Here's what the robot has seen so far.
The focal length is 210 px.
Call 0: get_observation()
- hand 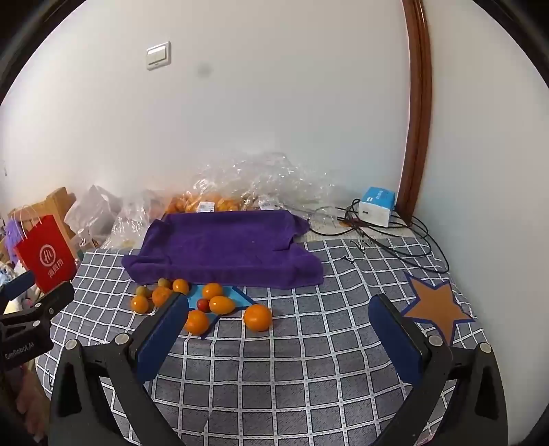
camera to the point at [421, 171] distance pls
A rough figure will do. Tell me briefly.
I'd say 544 mm.
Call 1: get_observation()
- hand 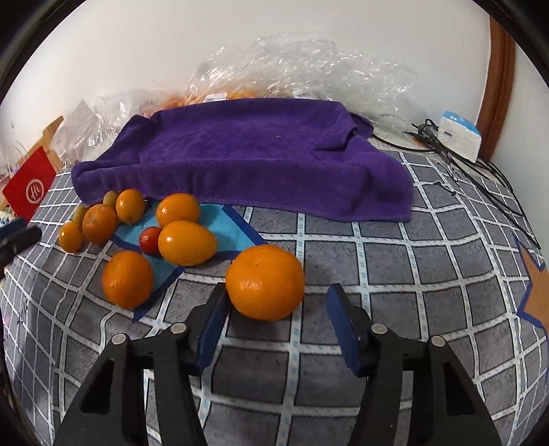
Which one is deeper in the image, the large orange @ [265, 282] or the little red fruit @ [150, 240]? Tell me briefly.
The little red fruit is more distant.
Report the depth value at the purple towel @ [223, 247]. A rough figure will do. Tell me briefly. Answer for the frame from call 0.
452 mm, roughly.
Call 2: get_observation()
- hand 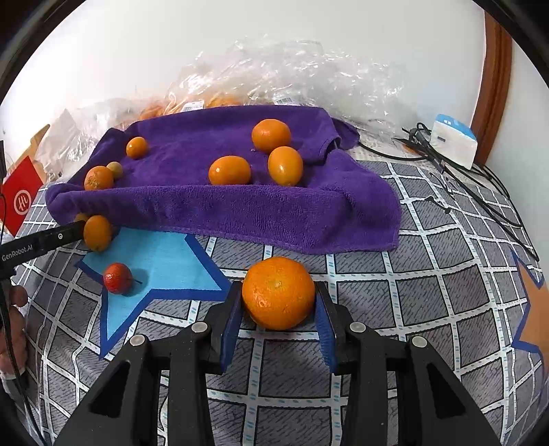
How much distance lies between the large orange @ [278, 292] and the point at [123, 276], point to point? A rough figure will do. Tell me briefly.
Close to 109 mm.
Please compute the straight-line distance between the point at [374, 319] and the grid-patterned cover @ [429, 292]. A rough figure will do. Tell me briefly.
About 49 mm apart.
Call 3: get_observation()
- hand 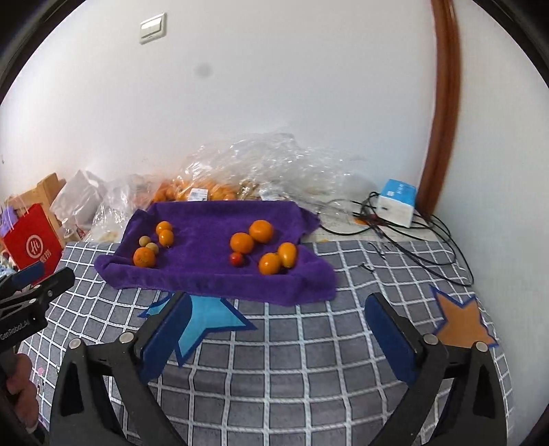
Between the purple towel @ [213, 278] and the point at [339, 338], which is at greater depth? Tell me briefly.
The purple towel @ [213, 278] is further away.
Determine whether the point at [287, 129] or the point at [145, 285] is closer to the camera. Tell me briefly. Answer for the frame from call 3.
That would be the point at [145, 285].
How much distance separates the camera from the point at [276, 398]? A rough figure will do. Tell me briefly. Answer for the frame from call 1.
About 82 mm from the camera.
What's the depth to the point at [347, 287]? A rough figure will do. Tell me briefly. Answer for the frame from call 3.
Somewhere near 298 mm.
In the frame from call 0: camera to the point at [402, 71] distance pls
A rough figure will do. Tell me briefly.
424 mm.
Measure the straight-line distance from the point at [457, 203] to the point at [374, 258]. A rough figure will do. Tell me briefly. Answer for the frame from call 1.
Best guess: 125 mm.
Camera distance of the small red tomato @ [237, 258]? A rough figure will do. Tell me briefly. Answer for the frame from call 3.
The camera is 321 mm from the small red tomato @ [237, 258].
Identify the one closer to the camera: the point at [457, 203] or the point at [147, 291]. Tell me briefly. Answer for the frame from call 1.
The point at [147, 291] is nearer the lens.
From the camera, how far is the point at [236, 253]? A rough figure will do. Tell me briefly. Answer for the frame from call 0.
It's roughly 436 mm from the lens.
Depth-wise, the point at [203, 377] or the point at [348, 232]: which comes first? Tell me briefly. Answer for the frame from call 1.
The point at [203, 377], by the look of it.
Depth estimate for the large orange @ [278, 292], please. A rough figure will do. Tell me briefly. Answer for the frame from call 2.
It's 98 mm away.
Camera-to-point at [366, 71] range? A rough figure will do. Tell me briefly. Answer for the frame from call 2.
253 mm, roughly.
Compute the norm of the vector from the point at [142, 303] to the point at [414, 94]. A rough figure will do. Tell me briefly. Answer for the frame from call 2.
That's roughly 553 mm.
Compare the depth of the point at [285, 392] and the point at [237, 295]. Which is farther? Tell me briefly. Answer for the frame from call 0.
The point at [237, 295], I'd say.
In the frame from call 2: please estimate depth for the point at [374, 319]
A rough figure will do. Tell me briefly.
I'd say 109 mm.
